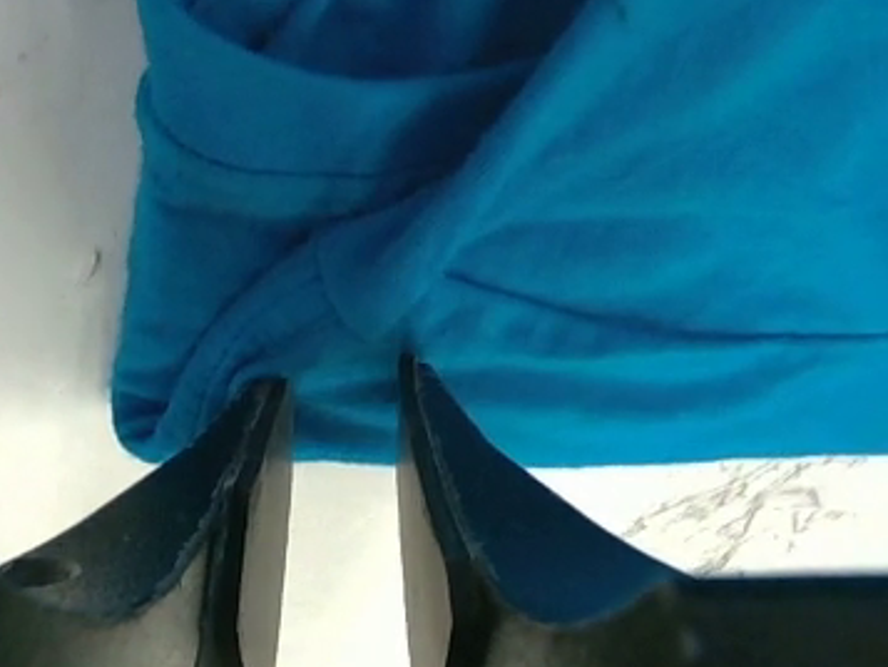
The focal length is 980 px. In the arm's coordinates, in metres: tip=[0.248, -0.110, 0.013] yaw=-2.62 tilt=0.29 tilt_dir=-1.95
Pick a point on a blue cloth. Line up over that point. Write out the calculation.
Blue cloth: pixel (642, 38)
Spot straight below the gripper: (337, 385)
Gap right in the image ~ 0.037 m
Gap up in the image ~ 0.056 m
Image right, in the arm's axes = (cos(yaw), sin(yaw)) = (cos(-2.62), sin(-2.62)) = (-0.867, -0.498)
Image up, in the arm's axes = (-sin(yaw), cos(yaw)) = (0.498, -0.867)
Move = gap right * image right + gap up * image up = 0.037 * (-0.867, -0.498) + 0.056 * (0.498, -0.867) = (-0.004, -0.067) m
Target = tip + move = (0.248, -0.110) + (-0.004, -0.067) = (0.244, -0.177) m
Distance to move = sqrt((-0.004)**2 + (-0.067)**2) = 0.067 m
Lined up before the move (within 0.02 m)? 0.067 >= 0.02, so no
